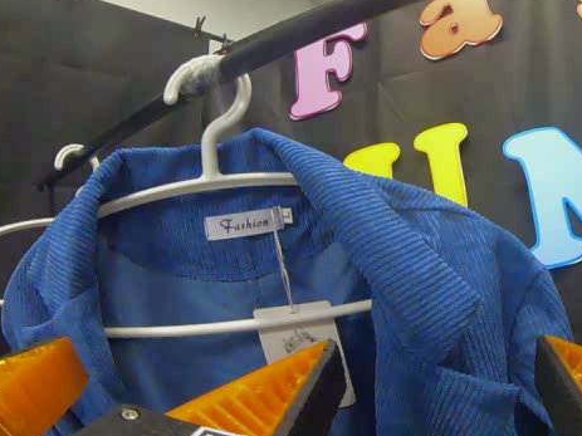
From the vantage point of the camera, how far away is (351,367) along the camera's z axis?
247 mm

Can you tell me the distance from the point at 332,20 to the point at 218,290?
193 mm

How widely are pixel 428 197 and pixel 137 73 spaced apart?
1266 millimetres

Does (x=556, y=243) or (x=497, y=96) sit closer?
(x=556, y=243)

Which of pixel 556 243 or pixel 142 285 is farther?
pixel 556 243

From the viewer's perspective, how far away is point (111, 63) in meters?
1.15

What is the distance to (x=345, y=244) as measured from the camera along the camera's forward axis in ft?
0.69

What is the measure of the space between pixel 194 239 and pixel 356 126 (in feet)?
2.60

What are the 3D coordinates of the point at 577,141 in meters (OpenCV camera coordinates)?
(0.521, -0.153, 0.592)

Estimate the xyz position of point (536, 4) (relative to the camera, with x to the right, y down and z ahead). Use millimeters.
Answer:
(549, -581, 700)

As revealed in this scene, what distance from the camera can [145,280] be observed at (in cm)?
25.8

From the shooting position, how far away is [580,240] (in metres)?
0.56

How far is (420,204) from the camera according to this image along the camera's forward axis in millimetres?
232

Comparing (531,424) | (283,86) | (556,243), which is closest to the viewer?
(531,424)

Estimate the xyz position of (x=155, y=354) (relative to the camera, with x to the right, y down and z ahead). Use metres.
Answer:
(-0.100, 0.105, 0.251)

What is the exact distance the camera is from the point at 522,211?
0.65 m

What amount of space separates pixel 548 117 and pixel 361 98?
483 mm

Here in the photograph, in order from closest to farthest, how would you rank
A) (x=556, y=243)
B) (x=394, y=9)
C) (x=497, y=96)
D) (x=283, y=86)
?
1. (x=394, y=9)
2. (x=556, y=243)
3. (x=497, y=96)
4. (x=283, y=86)

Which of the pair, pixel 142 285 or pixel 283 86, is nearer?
pixel 142 285

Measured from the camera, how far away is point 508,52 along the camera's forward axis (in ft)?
2.39

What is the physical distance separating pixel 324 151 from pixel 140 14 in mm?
947

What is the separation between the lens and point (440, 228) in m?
0.23

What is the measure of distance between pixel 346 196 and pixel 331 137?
2.723ft
